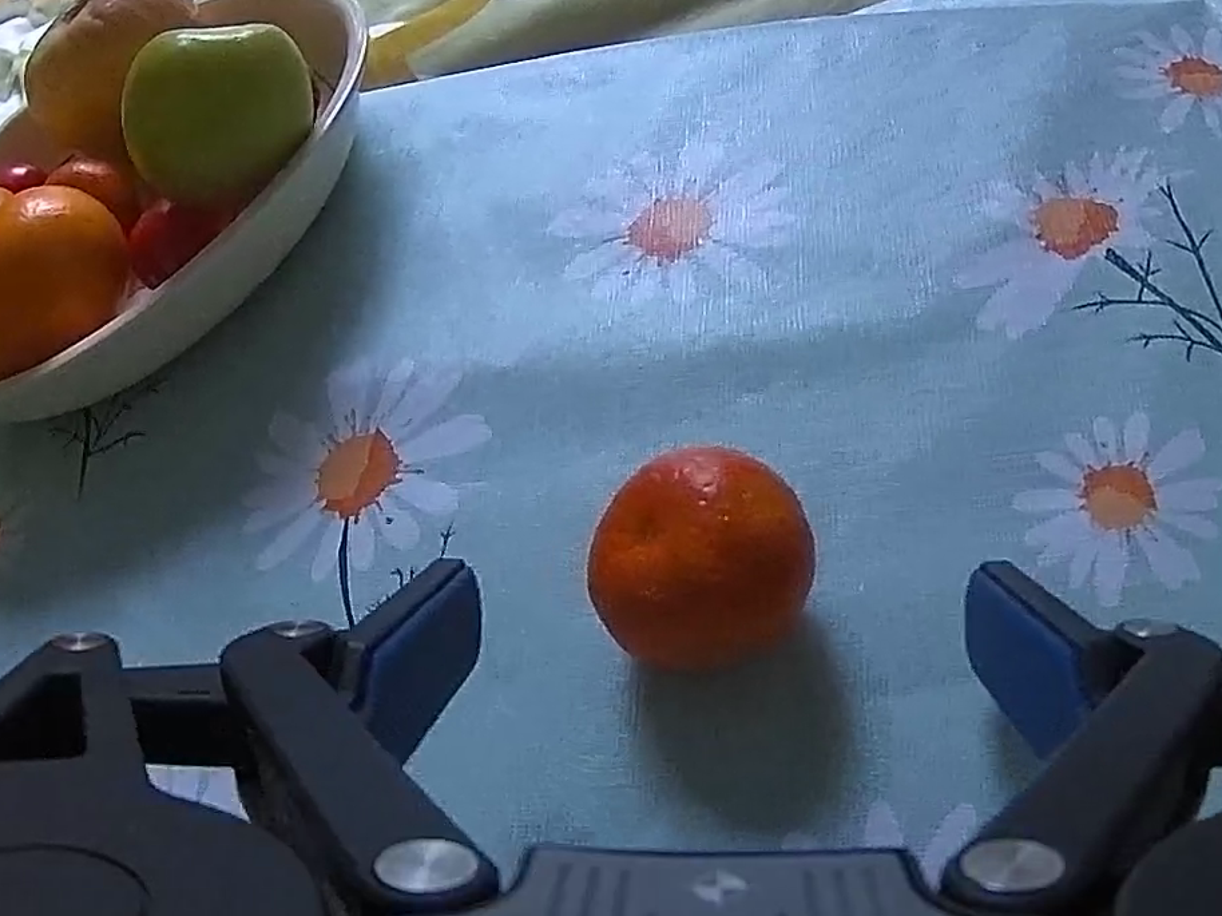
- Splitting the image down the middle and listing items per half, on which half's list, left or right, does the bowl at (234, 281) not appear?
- Right
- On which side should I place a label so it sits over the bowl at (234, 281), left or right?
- Left
